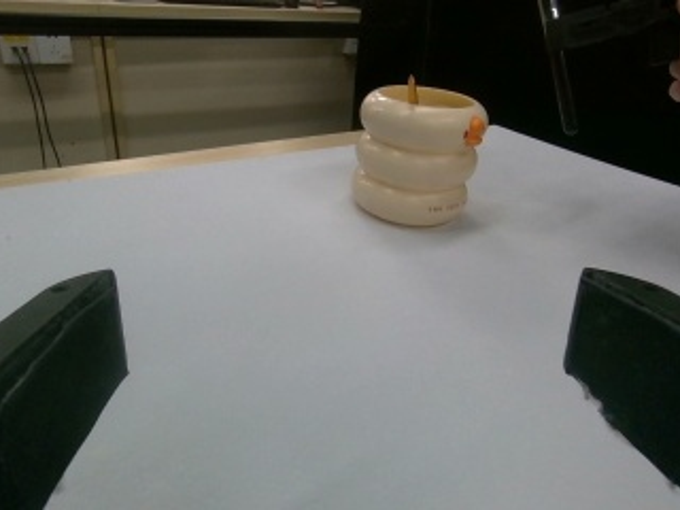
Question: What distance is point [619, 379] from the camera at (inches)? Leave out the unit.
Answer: 3.6

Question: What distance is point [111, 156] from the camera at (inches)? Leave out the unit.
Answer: 57.4

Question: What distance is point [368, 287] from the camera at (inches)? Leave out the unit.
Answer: 12.3

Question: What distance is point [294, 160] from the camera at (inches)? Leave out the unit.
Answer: 19.9

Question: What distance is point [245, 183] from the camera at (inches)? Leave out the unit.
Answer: 17.2

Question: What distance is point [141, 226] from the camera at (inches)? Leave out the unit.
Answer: 13.6

